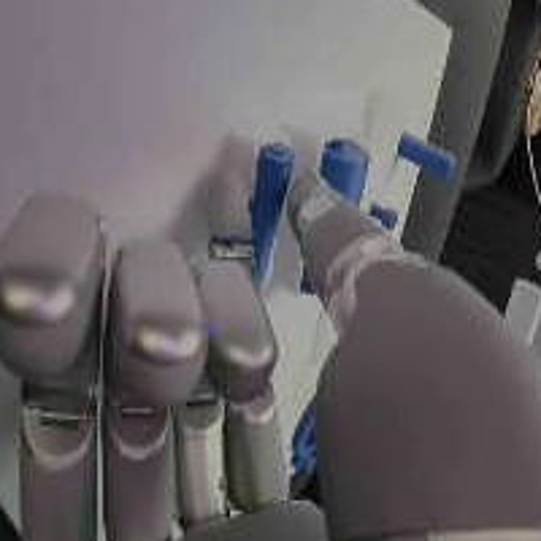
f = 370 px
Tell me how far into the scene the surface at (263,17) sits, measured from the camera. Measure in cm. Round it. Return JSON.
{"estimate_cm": 12}
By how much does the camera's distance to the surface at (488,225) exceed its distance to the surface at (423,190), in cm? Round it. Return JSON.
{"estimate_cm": 160}
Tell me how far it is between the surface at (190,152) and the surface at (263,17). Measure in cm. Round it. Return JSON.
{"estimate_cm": 5}
